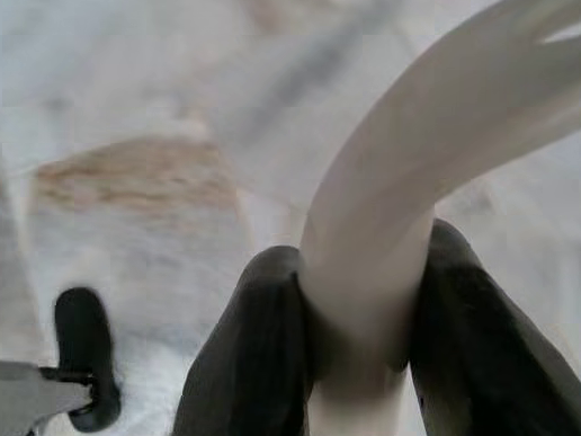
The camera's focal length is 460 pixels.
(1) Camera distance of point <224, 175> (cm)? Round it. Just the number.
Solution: 64
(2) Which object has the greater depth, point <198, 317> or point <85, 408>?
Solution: point <198, 317>
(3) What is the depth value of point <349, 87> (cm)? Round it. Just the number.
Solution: 65
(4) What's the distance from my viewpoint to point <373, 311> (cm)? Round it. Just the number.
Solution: 7
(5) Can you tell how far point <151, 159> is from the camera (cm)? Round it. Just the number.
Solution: 65
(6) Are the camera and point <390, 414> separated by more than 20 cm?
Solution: No
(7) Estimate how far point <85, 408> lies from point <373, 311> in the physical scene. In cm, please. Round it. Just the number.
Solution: 58
